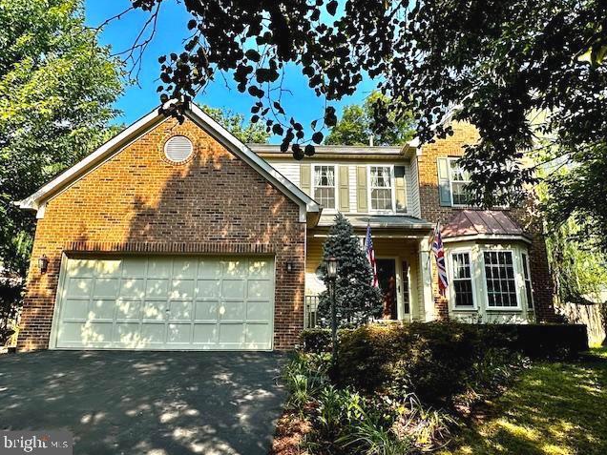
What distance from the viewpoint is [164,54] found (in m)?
3.85

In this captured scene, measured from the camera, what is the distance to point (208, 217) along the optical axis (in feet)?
33.3

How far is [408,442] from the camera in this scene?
446cm

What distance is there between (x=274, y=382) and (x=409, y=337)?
8.33 feet

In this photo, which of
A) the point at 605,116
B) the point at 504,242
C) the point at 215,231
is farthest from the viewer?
the point at 504,242

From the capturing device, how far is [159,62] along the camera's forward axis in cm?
383

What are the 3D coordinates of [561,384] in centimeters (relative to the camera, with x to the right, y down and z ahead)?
(462, 282, 706)

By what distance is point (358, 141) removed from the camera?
28.9 metres

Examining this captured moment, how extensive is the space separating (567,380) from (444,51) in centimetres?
633

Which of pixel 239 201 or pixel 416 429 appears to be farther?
pixel 239 201

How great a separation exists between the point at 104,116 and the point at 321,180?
32.7 feet

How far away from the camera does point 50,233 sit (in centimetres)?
1003

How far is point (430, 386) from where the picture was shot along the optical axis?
5.35m

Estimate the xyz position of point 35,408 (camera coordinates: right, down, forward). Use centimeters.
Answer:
(-373, 253, 550)

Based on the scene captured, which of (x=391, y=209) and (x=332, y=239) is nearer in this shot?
(x=332, y=239)

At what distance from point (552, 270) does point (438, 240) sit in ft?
22.8

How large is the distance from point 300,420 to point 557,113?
7.39 m

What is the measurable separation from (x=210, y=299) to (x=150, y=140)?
4.64 m

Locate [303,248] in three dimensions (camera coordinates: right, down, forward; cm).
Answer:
(1, 54, 1015)

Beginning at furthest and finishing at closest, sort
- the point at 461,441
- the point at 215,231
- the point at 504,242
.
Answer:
the point at 504,242
the point at 215,231
the point at 461,441

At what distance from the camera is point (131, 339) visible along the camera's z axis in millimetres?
9629

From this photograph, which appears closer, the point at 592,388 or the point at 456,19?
the point at 456,19

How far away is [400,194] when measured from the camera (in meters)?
14.5
